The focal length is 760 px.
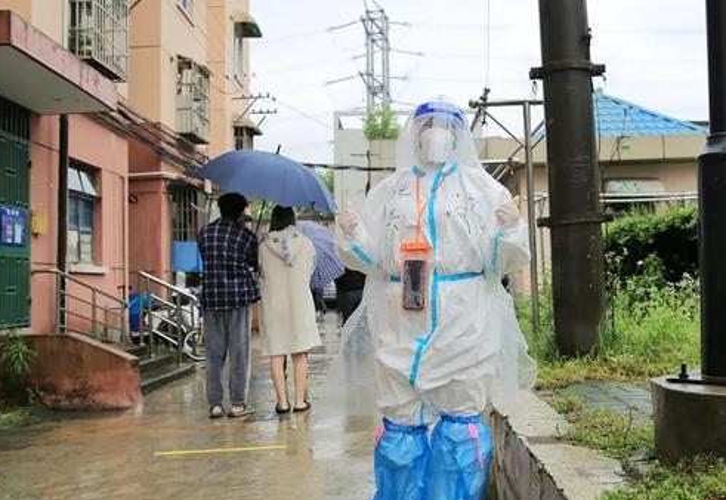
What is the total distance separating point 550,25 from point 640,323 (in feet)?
7.88

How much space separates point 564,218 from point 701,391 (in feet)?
9.48

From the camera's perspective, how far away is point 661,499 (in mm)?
2005

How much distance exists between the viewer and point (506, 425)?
3.17m

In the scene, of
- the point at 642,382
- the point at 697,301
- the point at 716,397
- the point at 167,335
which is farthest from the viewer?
the point at 167,335

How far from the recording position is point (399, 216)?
3.07 metres

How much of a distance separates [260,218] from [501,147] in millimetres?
11107

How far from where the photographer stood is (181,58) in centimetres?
1532

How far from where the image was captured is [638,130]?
17516mm

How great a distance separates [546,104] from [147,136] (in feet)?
31.3

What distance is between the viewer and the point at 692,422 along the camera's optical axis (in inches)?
88.6

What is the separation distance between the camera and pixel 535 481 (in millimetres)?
2560

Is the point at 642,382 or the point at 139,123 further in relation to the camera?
the point at 139,123

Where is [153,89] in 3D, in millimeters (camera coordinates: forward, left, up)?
(14086, 3787, 2901)

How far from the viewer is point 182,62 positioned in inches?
604

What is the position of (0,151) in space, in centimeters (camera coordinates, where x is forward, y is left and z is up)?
(829, 381, 103)

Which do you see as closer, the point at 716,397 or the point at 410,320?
the point at 716,397

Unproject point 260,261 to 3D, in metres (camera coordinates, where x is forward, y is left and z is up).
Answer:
(6.32, 0.83, -0.09)

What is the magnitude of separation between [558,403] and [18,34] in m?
5.46

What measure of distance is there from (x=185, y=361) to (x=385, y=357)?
7.52 meters

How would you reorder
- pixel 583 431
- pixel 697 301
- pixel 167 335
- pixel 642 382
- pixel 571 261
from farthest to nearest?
pixel 167 335, pixel 697 301, pixel 571 261, pixel 642 382, pixel 583 431

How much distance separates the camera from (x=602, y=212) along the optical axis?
5080 mm

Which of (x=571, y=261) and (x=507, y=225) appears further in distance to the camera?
(x=571, y=261)
